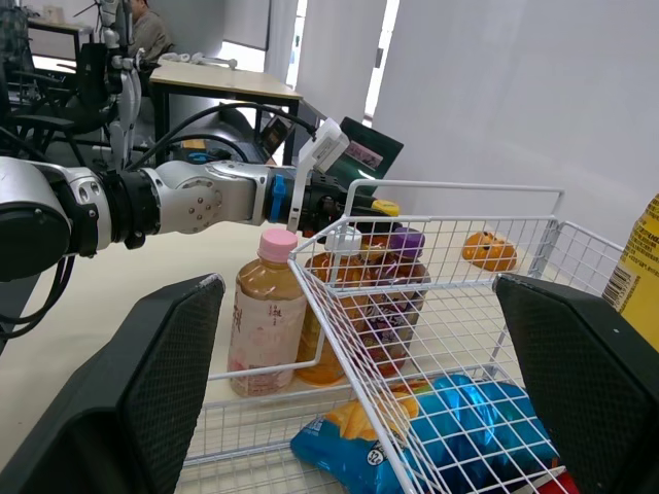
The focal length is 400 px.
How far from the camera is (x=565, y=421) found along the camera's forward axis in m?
0.074

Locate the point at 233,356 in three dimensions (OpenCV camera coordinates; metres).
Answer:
(-0.086, 0.094, 0.356)

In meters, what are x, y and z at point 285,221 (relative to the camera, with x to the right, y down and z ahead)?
(-0.045, -0.028, 0.406)

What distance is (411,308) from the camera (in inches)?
14.59

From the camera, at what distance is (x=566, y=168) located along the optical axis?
79.5cm

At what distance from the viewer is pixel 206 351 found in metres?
0.087

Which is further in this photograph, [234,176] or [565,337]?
[234,176]

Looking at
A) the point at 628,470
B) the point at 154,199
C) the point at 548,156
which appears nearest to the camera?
the point at 628,470

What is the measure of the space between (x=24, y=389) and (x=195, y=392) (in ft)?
1.177

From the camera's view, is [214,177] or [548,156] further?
[548,156]

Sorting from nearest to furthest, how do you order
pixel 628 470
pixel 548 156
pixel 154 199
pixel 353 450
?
pixel 628 470, pixel 353 450, pixel 154 199, pixel 548 156

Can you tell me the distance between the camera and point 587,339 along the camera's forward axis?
68 millimetres

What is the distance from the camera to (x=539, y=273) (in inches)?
13.72

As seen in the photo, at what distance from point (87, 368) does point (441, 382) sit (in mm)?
254

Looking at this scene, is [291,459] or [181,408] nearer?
[181,408]

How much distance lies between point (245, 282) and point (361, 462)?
0.518 ft

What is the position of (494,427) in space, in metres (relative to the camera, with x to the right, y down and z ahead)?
(0.106, 0.115, 0.258)

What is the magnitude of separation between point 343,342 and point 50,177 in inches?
9.92

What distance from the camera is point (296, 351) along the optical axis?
36.5 cm

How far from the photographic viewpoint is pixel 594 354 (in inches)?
2.60

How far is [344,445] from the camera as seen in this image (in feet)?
0.864

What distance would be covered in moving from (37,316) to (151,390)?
1.117 feet

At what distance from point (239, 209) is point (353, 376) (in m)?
0.264
